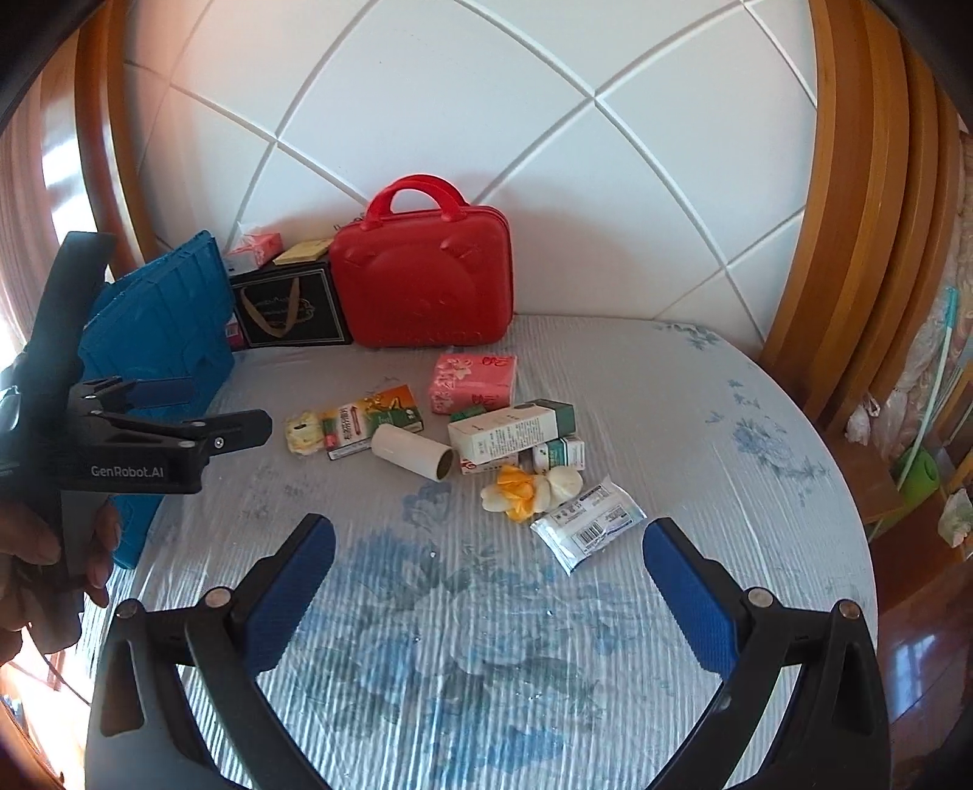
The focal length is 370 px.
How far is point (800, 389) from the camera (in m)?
0.65
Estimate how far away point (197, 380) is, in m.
0.52
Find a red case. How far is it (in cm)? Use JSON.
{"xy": [417, 278], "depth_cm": 54.5}
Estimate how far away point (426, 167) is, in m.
0.57
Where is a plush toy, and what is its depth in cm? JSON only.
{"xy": [522, 494], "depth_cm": 40.3}
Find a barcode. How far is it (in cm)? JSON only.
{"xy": [593, 533], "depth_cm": 37.6}
